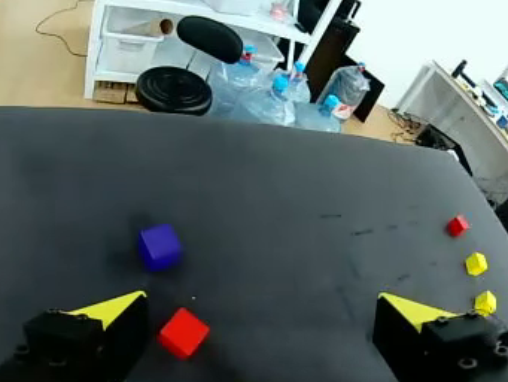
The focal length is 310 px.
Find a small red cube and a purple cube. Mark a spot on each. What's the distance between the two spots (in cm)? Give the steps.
Small red cube: at (181, 336), depth ≈ 21.9 cm
Purple cube: at (161, 249), depth ≈ 26.3 cm
Difference in the image plane ≈ 6.6 cm
Depth difference = 26.3 − 21.9 = 4.4 cm
Straight-line distance = √(difference in the image plane² + depth difference²) = √(6.6² + 4.4²) = 7.9 cm
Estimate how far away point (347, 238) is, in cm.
41.0
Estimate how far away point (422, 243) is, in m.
0.47
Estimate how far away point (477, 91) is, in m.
2.18
